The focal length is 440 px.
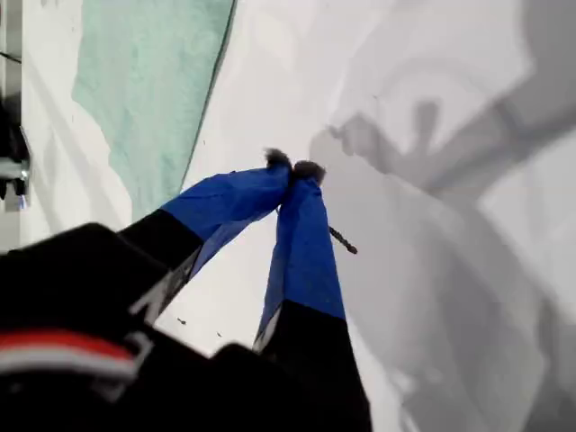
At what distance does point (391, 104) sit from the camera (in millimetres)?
175

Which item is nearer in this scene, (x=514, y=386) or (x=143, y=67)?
(x=514, y=386)

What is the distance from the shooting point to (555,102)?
135mm

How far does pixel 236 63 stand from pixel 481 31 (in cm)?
13.0

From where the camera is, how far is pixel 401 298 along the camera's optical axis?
0.606 feet

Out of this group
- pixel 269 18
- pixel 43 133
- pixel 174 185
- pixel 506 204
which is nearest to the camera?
pixel 506 204

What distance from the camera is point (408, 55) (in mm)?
167

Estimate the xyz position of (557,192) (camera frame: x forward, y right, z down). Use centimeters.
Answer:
(13.9, 8.5, -0.7)

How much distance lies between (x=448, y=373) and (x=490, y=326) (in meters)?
0.029

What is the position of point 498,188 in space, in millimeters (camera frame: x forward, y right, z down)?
(151, 72, -9)

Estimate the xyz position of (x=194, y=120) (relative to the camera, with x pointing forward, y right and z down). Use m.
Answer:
(0.271, -0.055, -0.059)

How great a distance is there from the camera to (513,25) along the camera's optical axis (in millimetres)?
141

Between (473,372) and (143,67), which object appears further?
(143,67)

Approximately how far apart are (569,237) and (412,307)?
6.4 cm

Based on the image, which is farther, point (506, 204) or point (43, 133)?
point (43, 133)

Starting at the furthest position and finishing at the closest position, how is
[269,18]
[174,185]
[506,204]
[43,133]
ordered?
[43,133] > [174,185] > [269,18] > [506,204]

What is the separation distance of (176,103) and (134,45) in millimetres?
65

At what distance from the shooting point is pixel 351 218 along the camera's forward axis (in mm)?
198

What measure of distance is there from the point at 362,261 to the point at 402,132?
5.9 cm

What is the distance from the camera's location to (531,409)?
0.504 ft

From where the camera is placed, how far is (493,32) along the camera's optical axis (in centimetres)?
14.5

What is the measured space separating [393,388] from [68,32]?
396 millimetres

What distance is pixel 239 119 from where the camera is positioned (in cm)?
24.3
